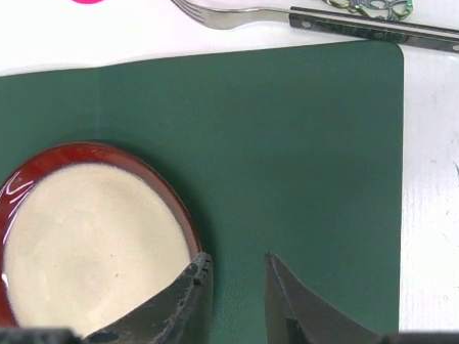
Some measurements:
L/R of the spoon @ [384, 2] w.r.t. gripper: Right.
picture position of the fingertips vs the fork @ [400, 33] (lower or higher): Lower.
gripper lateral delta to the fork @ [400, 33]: Right 97 mm.
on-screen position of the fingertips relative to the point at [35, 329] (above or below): Above.
